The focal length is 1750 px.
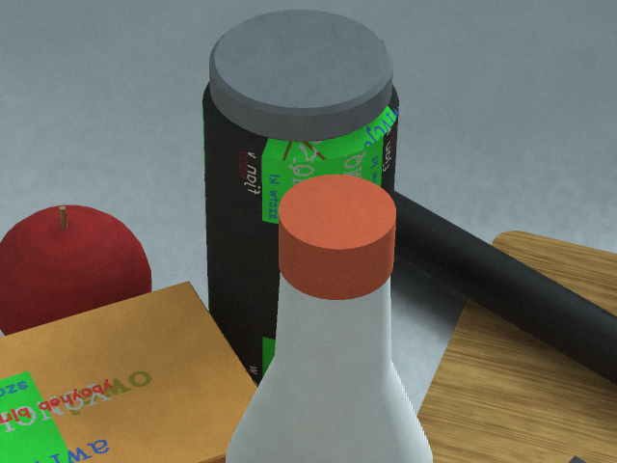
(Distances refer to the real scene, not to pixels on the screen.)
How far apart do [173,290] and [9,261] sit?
7.1cm

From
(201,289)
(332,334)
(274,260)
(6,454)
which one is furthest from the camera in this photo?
(201,289)

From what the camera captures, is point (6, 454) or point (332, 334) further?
point (6, 454)

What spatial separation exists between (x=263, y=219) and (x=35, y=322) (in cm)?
11.1

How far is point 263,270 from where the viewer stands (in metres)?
0.665

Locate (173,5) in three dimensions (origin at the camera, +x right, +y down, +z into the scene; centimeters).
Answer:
(-7.3, -12.2, 94.6)

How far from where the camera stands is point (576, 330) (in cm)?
71.8

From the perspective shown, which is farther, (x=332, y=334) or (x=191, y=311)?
(x=191, y=311)

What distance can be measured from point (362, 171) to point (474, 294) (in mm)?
128

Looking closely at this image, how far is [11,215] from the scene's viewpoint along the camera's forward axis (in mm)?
807

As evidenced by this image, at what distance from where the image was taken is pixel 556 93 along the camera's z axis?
0.888 meters

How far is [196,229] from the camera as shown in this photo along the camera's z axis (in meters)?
0.802

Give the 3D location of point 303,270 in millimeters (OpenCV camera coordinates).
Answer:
(-1, 10, 441)

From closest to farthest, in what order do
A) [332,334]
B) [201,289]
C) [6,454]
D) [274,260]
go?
[332,334] < [6,454] < [274,260] < [201,289]

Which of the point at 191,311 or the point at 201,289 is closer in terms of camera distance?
the point at 191,311

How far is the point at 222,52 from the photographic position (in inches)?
25.37

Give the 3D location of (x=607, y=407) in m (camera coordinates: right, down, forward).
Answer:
(0.122, 0.072, 0.714)

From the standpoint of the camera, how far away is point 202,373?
0.646 metres

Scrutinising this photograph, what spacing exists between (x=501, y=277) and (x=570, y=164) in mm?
124

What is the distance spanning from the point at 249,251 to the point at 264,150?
0.049 metres

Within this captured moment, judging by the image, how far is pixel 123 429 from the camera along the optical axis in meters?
0.623

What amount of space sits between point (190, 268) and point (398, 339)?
101 millimetres

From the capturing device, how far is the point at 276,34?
2.147 ft
